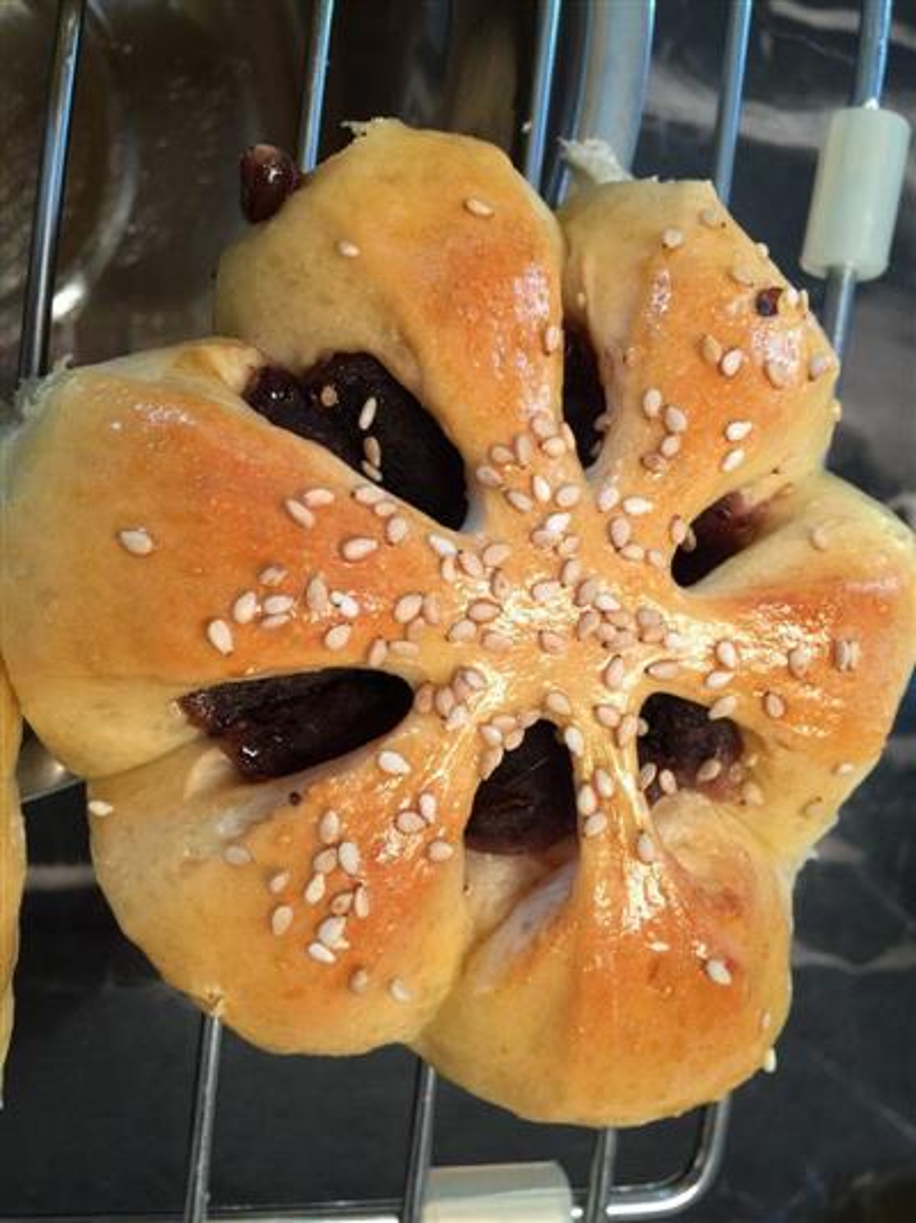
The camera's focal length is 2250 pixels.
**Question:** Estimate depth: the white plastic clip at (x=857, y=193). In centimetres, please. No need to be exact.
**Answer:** 25 cm

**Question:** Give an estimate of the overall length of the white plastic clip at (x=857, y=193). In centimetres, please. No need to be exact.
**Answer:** 2 cm

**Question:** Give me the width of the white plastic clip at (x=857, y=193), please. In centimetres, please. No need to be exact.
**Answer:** 1 cm

